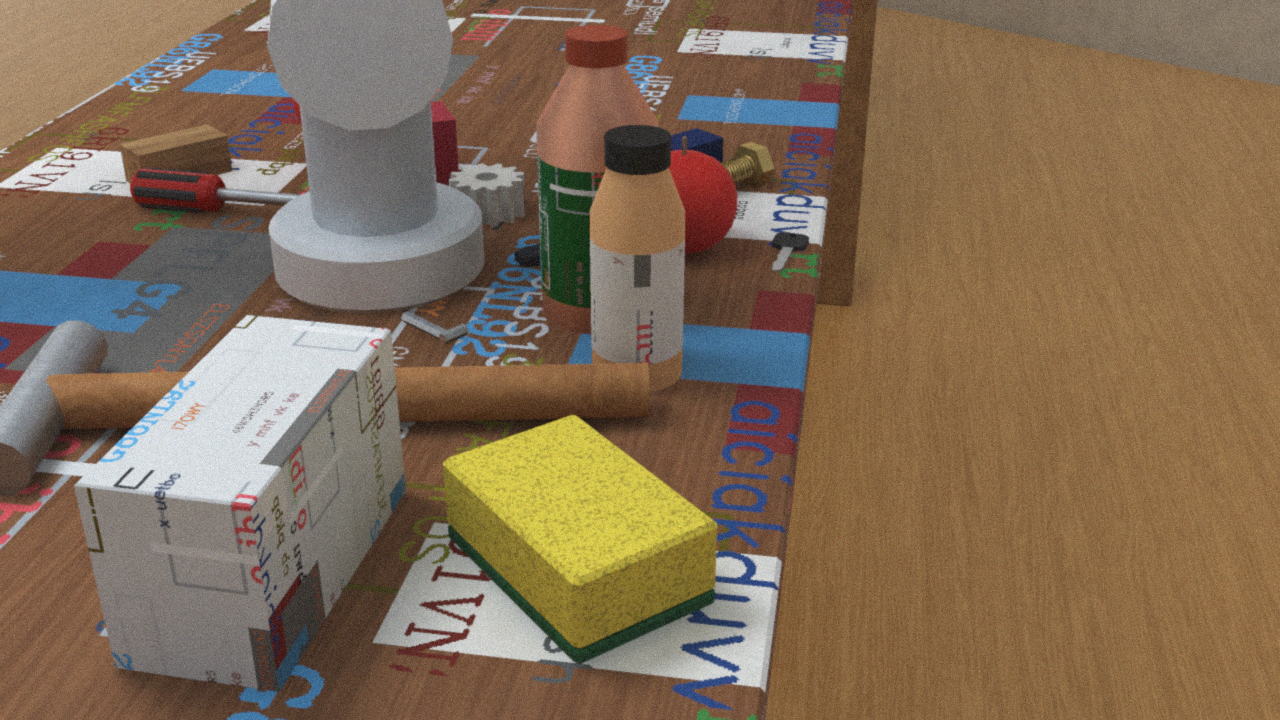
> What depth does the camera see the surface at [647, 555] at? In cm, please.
About 48.2 centimeters
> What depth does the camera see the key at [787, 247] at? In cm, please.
About 80.0 centimeters
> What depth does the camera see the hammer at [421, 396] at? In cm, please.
About 61.3 centimeters
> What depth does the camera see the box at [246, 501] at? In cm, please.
About 43.6 centimeters
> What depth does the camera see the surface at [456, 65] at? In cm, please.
About 112.9 centimeters
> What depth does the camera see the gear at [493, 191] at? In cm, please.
About 82.2 centimeters
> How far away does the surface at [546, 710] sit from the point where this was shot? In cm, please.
About 46.4 centimeters
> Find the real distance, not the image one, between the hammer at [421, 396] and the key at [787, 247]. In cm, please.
About 27.3 centimeters
